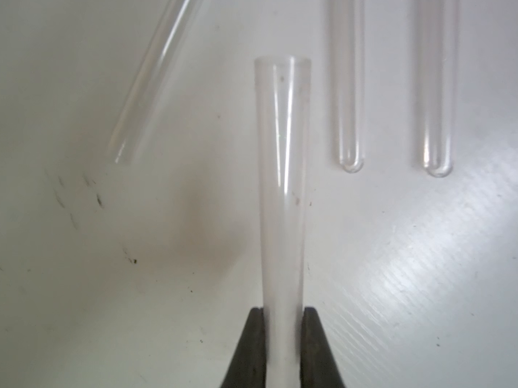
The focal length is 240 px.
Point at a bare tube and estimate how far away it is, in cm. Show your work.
Position in the image: (123, 150)
Edge pixels: (144, 56), (170, 67)
Apparent size = √((170 - 144)² + (67 - 56)²) = 28 px
Actual size ≈ 1.8 cm
Depth = focal length · actual size / apparent size = 240 · 1.8 / 28 = 15.4 cm
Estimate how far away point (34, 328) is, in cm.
17.9
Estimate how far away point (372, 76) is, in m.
0.138
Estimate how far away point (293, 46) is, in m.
0.141
